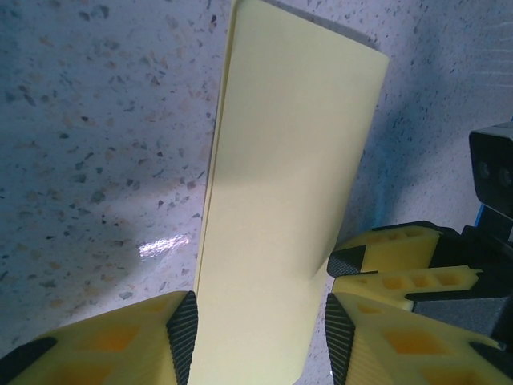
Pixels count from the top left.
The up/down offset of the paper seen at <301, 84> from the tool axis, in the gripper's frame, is 5.4 cm up.
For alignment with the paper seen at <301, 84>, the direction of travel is right.
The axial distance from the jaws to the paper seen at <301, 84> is 6.4 cm.
